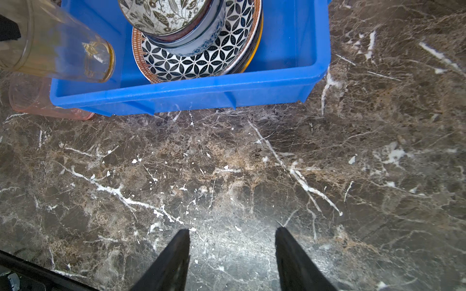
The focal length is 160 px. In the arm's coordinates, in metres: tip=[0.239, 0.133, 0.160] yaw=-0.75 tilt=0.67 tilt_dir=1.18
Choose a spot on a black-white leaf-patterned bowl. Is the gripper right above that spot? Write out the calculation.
Black-white leaf-patterned bowl: pixel (162, 67)
Spot straight below the gripper: (259, 197)
Gap right in the image: about -0.143 m
Gap up in the image: about 0.191 m
Image right, in the arm's axes = (cos(yaw), sin(yaw)) = (cos(-0.75), sin(-0.75)) = (0.732, -0.682)
Image up, in the arm's axes = (-sin(yaw), cos(yaw)) = (0.682, 0.732)
Move = gap right * image right + gap up * image up = -0.143 * (0.732, -0.682) + 0.191 * (0.682, 0.732) = (0.026, 0.237) m
Goal = tip + move = (0.239, 0.133) + (0.026, 0.237) = (0.265, 0.370) m
Distance to move = sqrt(0.026^2 + 0.237^2) = 0.238 m
Lined up (within 0.02 m)? 0.238 >= 0.02, so no
